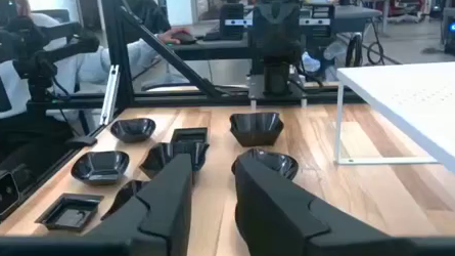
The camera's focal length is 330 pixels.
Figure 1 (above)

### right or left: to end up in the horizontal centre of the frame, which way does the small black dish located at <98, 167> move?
right

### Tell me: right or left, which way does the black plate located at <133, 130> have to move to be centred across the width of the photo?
right

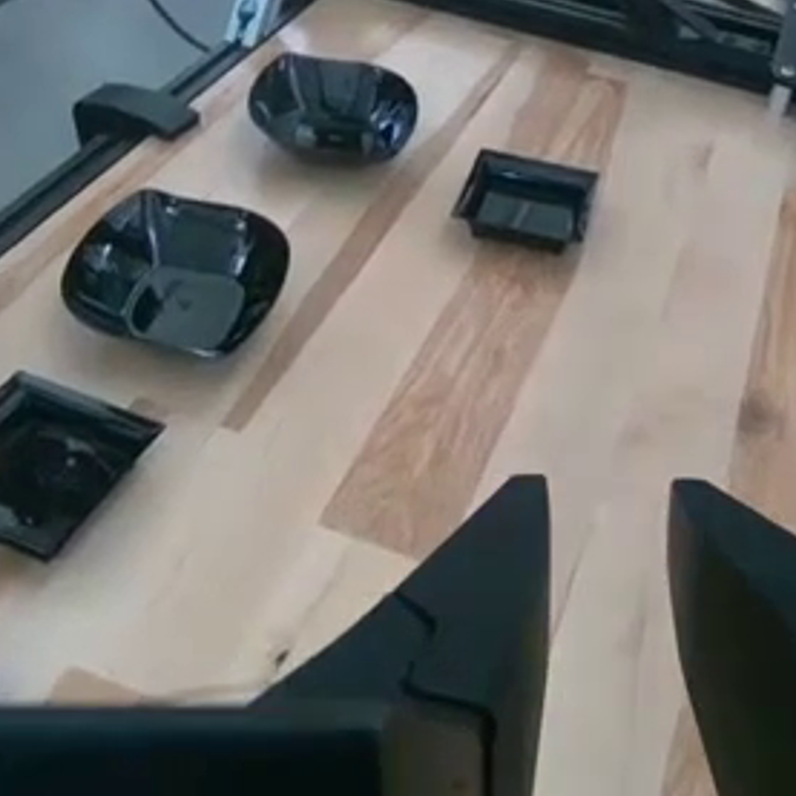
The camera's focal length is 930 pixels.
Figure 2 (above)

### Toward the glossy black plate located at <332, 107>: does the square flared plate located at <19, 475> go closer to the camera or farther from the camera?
farther

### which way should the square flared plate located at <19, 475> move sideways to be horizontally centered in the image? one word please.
right

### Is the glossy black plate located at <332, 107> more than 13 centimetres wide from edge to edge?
No.

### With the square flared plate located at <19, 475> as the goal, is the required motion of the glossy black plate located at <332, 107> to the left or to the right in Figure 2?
left

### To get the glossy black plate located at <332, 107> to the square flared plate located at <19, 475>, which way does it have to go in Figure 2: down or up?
down

